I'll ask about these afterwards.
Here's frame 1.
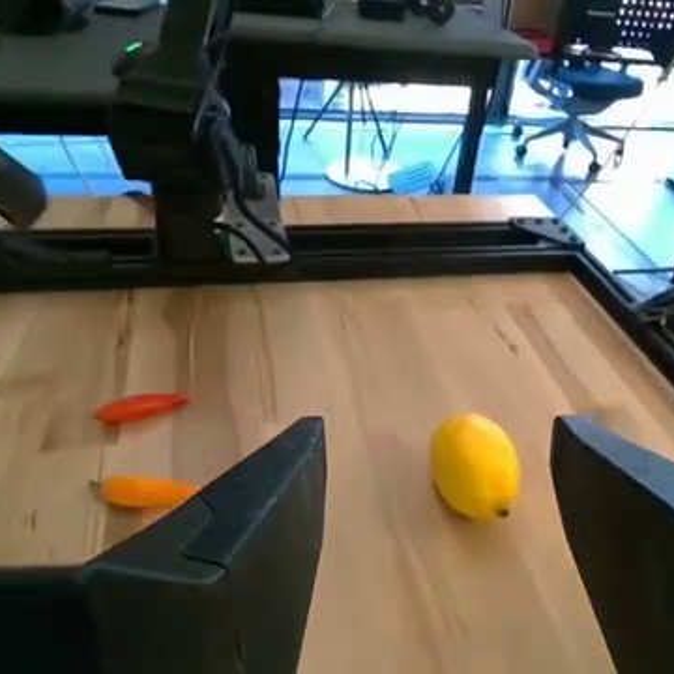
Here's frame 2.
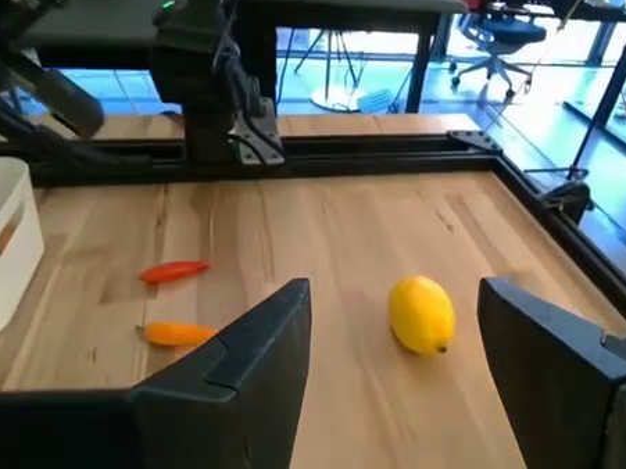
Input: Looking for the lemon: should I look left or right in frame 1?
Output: right
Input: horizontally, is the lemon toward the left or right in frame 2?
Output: right
